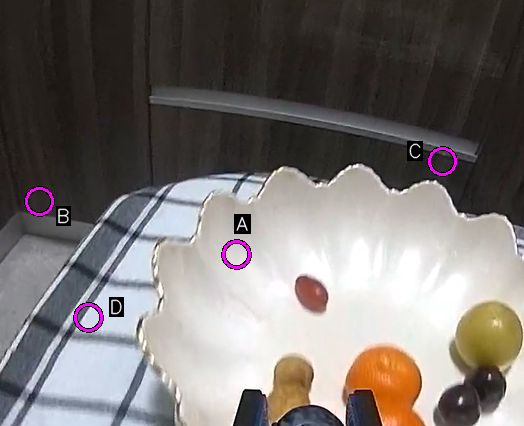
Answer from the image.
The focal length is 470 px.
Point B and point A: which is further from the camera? point B
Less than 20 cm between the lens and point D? no
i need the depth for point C about 76 cm
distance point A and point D about 11 cm
